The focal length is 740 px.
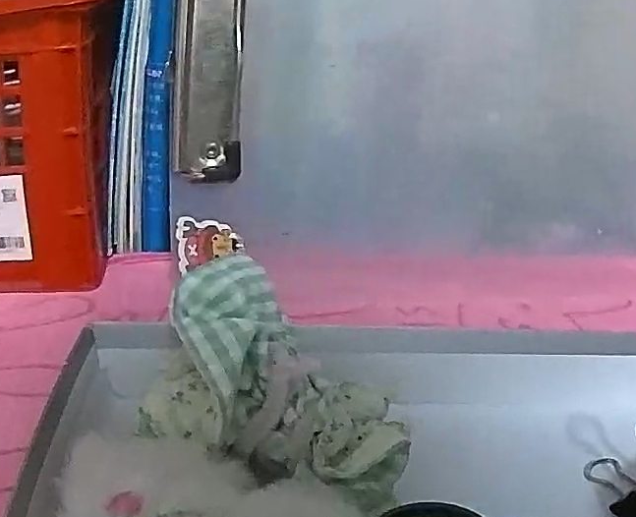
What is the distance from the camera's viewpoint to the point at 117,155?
35.2 centimetres

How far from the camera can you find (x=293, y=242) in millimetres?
347

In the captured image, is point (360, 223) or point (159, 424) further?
point (360, 223)

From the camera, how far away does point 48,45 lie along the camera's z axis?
0.300m

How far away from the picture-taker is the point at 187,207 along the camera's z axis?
32.6cm

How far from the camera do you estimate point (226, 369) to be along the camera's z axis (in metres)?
0.198

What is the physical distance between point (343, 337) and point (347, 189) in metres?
0.113

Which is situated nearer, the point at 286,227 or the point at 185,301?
the point at 185,301

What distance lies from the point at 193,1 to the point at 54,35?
0.062 metres

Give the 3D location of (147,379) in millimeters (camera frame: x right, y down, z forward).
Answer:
(-60, 41, 249)

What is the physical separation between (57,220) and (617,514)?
27.4cm

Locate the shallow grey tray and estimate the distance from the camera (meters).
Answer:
(442, 341), 0.258 meters

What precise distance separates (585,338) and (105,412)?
17.9cm

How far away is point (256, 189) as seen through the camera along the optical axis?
335mm

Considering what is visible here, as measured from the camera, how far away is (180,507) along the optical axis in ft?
0.549

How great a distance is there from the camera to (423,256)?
0.365 metres

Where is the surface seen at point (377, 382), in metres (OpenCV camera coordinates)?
(0.021, 0.043, 0.253)
